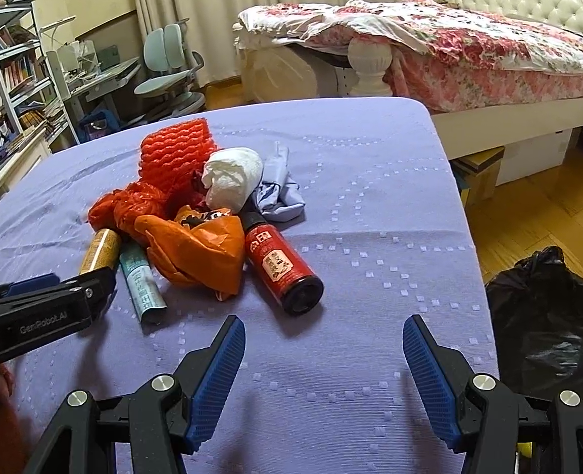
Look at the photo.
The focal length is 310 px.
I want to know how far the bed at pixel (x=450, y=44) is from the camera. 56 cm
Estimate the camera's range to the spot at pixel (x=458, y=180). 89 cm
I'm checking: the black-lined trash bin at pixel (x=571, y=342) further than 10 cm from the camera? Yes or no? yes
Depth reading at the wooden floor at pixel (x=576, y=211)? 88 cm
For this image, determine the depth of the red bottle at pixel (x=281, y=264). 15 cm
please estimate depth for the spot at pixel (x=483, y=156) 86 cm
